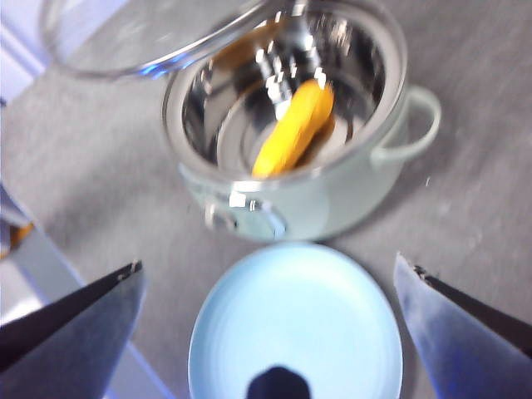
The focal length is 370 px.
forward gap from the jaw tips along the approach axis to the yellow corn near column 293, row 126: 27.2cm
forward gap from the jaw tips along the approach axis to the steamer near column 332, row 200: 19.4cm
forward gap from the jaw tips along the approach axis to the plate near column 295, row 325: 18.6cm
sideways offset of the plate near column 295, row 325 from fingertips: right by 2.3cm
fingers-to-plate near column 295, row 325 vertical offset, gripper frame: down by 18.0cm
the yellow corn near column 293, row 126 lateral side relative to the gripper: right
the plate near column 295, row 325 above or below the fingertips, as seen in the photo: below
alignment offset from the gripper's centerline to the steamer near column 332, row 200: right by 5.4cm / down by 5.0cm
